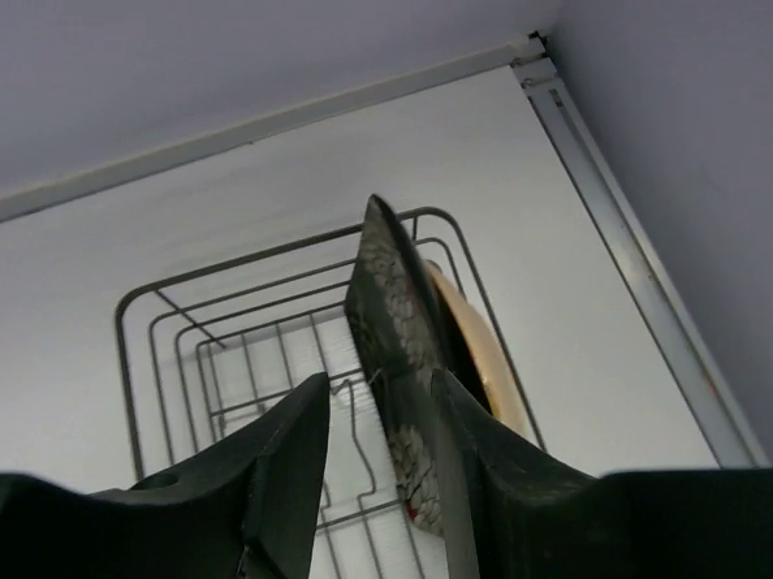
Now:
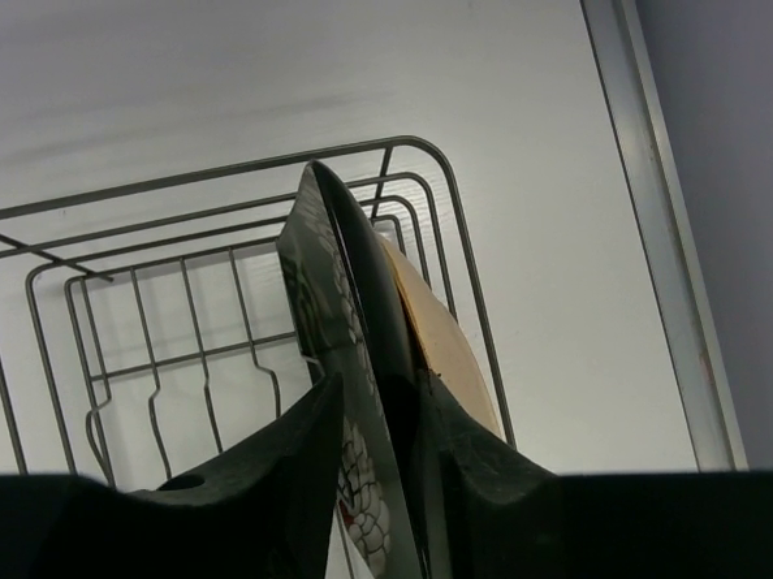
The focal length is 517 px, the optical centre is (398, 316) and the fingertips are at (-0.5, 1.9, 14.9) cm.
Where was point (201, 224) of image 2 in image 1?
[290, 288]
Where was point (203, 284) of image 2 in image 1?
[292, 345]
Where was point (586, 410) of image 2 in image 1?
[606, 422]
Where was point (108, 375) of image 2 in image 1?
[224, 411]
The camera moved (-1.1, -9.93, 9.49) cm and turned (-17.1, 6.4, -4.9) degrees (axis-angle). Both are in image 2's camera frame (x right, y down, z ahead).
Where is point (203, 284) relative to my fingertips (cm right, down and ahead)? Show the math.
Match in image 1: (292, 345)
Lens distortion: small
Without the rotation = (292, 345) rotated by (17.1, -6.4, 4.9) degrees = (230, 174)
Shift in y = 174 - 284 = -110 px
Pixels from centre = 174 - 316 = -142 px
Depth = (focal length · move down - pixels from centre · move ahead) / shift = (517 · (-9.93) - (-142) · 9.49) / (-110) = (-5133.81 - (-1347.58)) / (-110) = -3786.23 / (-110) = 34.4 cm
Right of the camera = (x - centre x) · depth / focal length = (203 - 398) · 34.4 / 517 = -13.0 cm
Down from the camera = (y - centre y) · depth / focal length = (284 - 316) · 34.4 / 517 = -2.1 cm
From the fingertips = (right, down, depth) - fingertips = (-13.0, -2.1, 34.4) - (-0.5, 1.9, 14.9) = (-12.5, -4.0, 19.5) cm
Would closing now pinch that exact spot? no
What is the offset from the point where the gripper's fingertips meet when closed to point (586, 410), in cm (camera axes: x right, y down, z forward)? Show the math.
Match in image 1: (606, 422)
Lens distortion: small
Without the rotation = (606, 422) rotated by (17.1, -6.4, 4.9) degrees = (535, 279)
Shift in y = 279 - 410 = -131 px
Pixels from centre = 279 - 316 = -37 px
Depth = (focal length · move down - pixels from centre · move ahead) / shift = (517 · (-9.93) - (-37) · 9.49) / (-131) = (-5133.81 - (-351.13)) / (-131) = -4782.68 / (-131) = 36.5 cm
Right of the camera = (x - centre x) · depth / focal length = (586 - 398) · 36.5 / 517 = 13.3 cm
Down from the camera = (y - centre y) · depth / focal length = (410 - 316) · 36.5 / 517 = 6.6 cm
From the fingertips = (right, down, depth) - fingertips = (13.3, 6.6, 36.5) - (-0.5, 1.9, 14.9) = (13.8, 4.7, 21.6) cm
Would closing now pinch that exact spot? no
